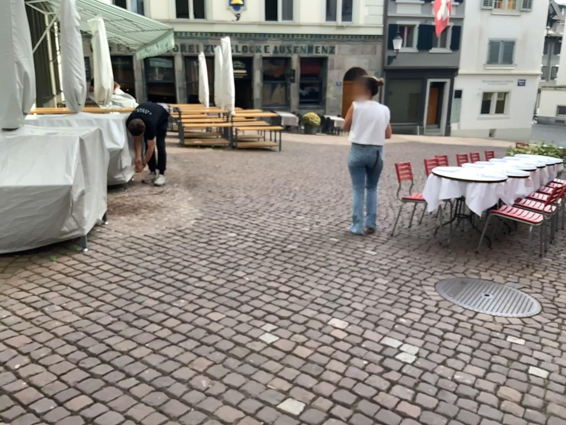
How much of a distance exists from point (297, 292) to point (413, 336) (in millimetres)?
852

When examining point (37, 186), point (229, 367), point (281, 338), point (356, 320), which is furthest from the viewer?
point (37, 186)

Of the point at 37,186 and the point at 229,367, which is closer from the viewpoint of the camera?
the point at 229,367

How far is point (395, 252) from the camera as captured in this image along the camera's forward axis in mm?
4547

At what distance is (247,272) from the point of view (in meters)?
3.72

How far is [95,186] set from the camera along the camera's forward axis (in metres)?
4.29

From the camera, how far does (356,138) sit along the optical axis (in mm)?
4832

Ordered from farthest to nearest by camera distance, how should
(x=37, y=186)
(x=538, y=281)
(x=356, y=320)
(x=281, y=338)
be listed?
(x=538, y=281)
(x=37, y=186)
(x=356, y=320)
(x=281, y=338)

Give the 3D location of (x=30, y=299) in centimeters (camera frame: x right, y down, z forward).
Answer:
(-158, 54, 302)

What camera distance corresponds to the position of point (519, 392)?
2.40 m

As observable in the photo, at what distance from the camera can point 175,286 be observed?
3.35 m

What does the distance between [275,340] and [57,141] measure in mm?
2540

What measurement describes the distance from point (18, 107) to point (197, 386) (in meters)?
2.93

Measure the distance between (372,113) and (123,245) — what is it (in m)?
2.61

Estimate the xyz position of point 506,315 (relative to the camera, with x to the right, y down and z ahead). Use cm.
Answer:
(151, 70, 332)

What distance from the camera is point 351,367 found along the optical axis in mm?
2512

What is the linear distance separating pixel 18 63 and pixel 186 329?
2.61 m

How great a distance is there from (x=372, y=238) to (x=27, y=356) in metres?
3.35

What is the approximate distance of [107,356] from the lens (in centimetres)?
244

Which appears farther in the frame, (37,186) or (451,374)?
(37,186)

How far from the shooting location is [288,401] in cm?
219

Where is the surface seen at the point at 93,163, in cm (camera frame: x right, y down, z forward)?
(-165, -42, 423)

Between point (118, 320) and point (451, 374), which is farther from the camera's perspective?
point (118, 320)
